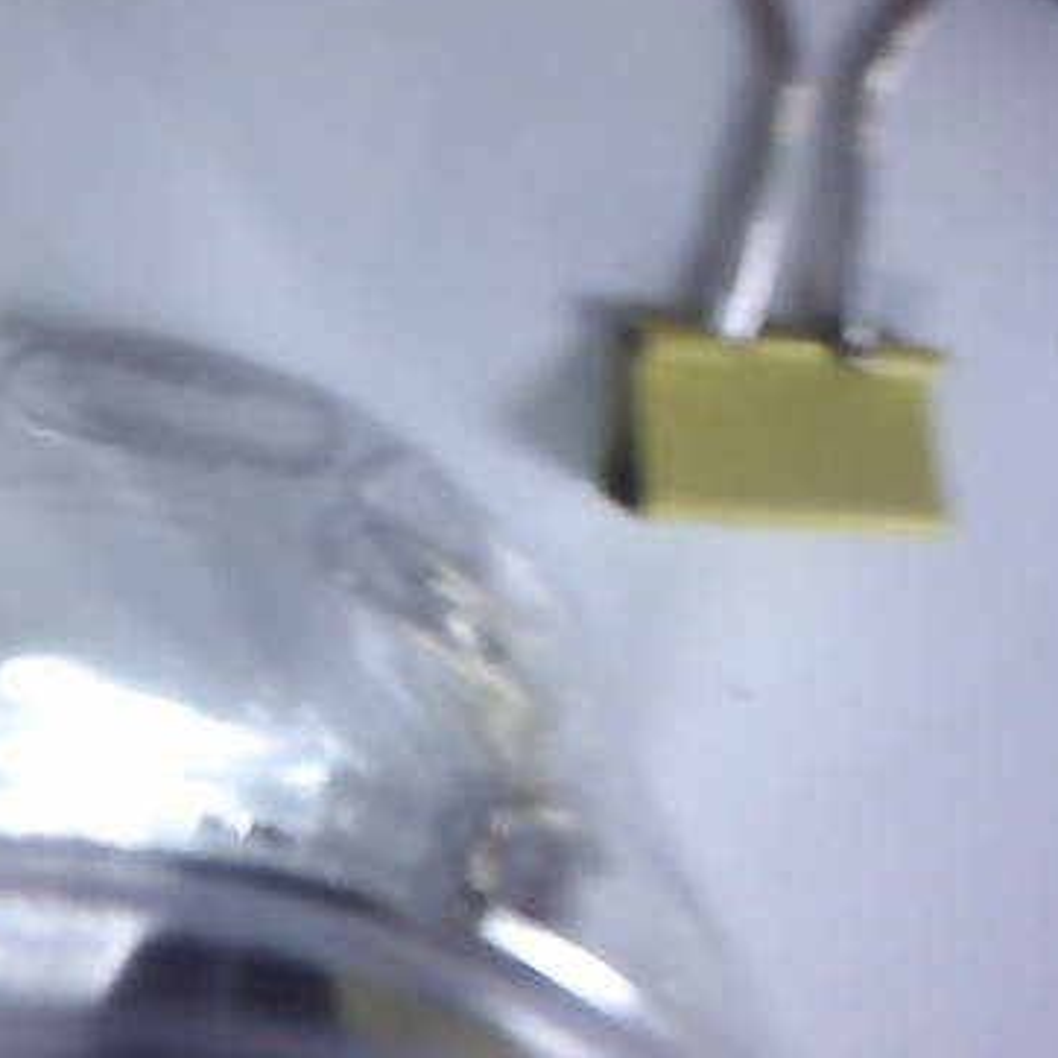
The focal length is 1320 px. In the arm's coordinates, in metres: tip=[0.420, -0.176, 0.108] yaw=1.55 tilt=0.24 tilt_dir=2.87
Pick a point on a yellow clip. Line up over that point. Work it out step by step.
Yellow clip: at (746, 422)
Spot straight below the gripper: (252, 727)
Gap right in the picture ≈ 0.039 m
Gap up in the picture ≈ 0.029 m
Picture right, in the arm's axes = (cos(yaw), sin(yaw)) = (cos(1.55), sin(1.55)) = (0.021, 1.000)
Picture up, in the arm's axes = (-sin(yaw), cos(yaw)) = (-1.000, 0.021)
Move = gap right · picture right + gap up · picture up = 0.039 · (0.021, 1.000) + 0.029 · (-1.000, 0.021) = (-0.028, 0.040) m
New position = tip + move = (0.420, -0.176) + (-0.028, 0.040) = (0.392, -0.136) m
Distance to move = √((-0.028)² + 0.040²) = 0.049 m
Lined up to begin with (within 0.02 m)? 0.049 ≥ 0.02, so no
